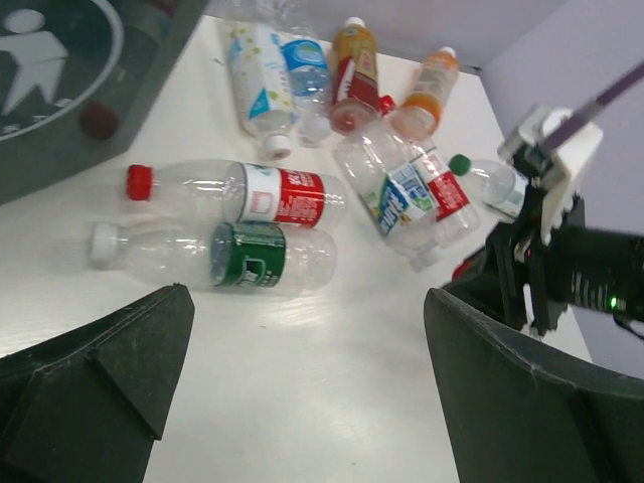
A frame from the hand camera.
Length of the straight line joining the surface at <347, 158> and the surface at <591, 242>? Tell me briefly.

Around 340 mm.

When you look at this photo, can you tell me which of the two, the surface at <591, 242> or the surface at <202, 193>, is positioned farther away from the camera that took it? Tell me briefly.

The surface at <202, 193> is further.

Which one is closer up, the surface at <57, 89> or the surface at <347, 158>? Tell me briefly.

The surface at <57, 89>, I think.

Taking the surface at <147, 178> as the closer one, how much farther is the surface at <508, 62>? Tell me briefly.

Close to 487 mm.

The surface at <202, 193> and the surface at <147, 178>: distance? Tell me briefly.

It's about 51 mm.

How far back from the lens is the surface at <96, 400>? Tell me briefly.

The surface at <96, 400> sits about 87 mm away.

